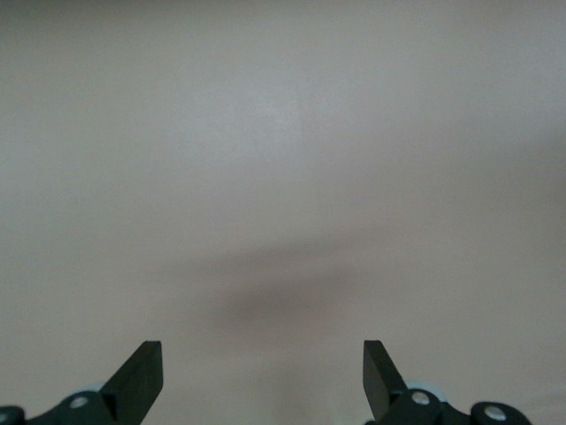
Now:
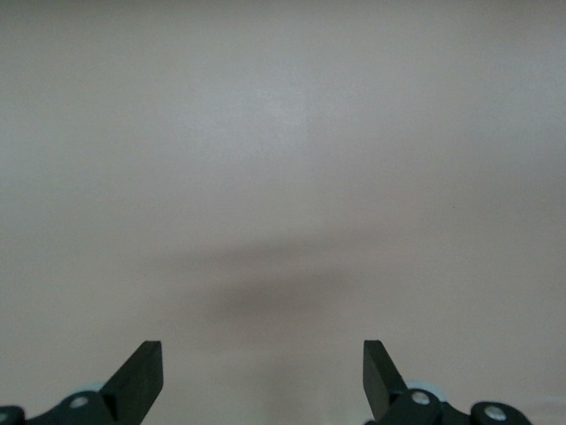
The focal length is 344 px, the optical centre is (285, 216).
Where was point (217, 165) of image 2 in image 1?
[212, 168]
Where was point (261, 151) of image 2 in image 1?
[256, 152]
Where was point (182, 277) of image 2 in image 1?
[184, 282]
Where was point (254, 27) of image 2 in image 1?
[242, 29]
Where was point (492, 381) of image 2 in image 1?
[504, 373]
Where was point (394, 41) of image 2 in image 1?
[384, 33]
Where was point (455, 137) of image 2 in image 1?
[451, 126]
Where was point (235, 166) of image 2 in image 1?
[231, 168]
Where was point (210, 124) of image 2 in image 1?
[204, 127]
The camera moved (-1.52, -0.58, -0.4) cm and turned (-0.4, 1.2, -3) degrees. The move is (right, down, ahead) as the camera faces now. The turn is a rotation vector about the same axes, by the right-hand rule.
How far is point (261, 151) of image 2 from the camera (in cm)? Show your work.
In image 1: (256, 152)
Lens distortion: small
Without the rotation = (256, 152) rotated by (0.4, -1.2, 3) degrees = (252, 148)
Parallax in x = 252 - 261 = -9 px, too small to triangulate
Depth by eye ~ 59.3 cm
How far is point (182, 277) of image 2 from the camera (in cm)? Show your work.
In image 1: (184, 282)
Lens distortion: small
Without the rotation = (184, 282) rotated by (0.4, -1.2, 3) degrees = (173, 274)
Parallax in x = 173 - 182 = -9 px, too small to triangulate
Depth by eye ~ 62.6 cm
